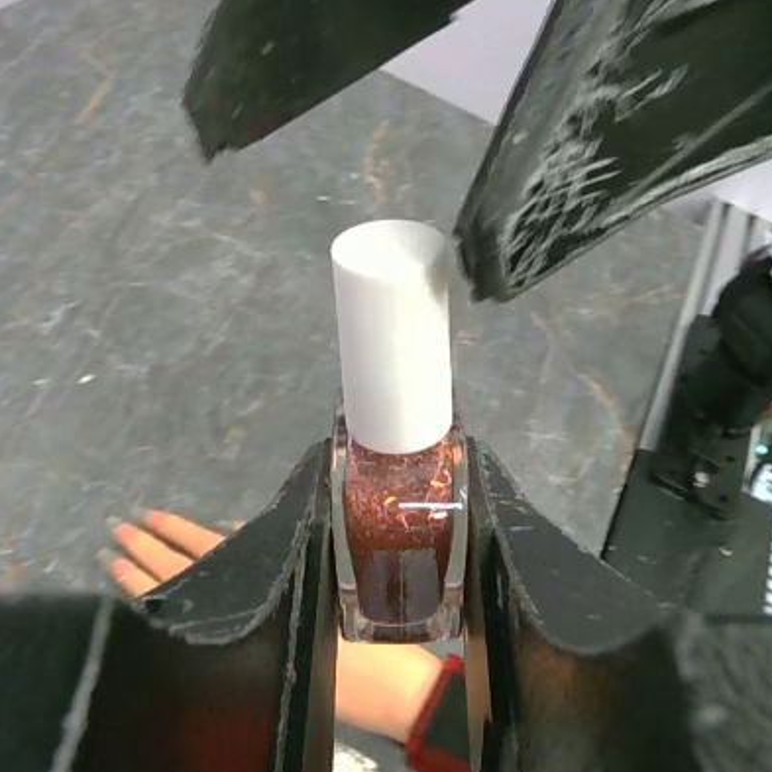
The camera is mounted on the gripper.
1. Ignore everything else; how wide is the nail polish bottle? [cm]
1.9
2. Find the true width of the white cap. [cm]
1.5
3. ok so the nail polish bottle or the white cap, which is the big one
nail polish bottle
